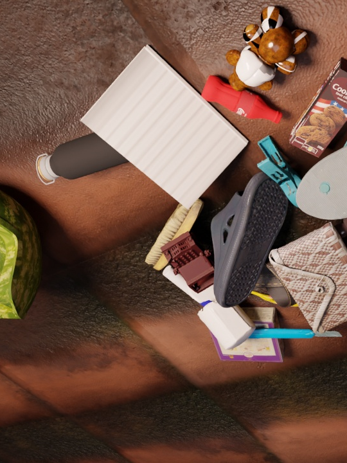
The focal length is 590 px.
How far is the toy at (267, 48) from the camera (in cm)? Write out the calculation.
Edge pixels: (287, 28), (233, 88)
Physical size across the view ≈ 10.8 cm
Apparent size = sqrt((287 - 233)^2 + (88 - 28)^2) = 81 px
Depth = focal length * physical size / apparent size = 590 * 10.8 / 81 = 78.7 cm
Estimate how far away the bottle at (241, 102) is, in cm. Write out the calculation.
Edge pixels: (204, 84), (281, 118)
Physical size across the view ≈ 12.1 cm
Apparent size = sqrt((281 - 204)^2 + (118 - 84)^2) = 84 px
Depth = focal length * physical size / apparent size = 590 * 12.1 / 84 = 85.0 cm
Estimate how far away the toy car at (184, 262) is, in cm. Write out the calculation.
Edge pixels: (174, 238), (207, 287)
Physical size across the view ≈ 10.5 cm
Apparent size = sqrt((207 - 174)^2 + (287 - 238)^2) = 59 px
Depth = focal length * physical size / apparent size = 590 * 10.5 / 59 = 105.0 cm
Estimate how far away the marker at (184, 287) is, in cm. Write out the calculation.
Edge pixels: (161, 273), (215, 299)
Physical size across the view ≈ 12.0 cm
Apparent size = sqrt((215 - 161)^2 + (299 - 273)^2) = 60 px
Depth = focal length * physical size / apparent size = 590 * 12.0 / 60 = 118.0 cm
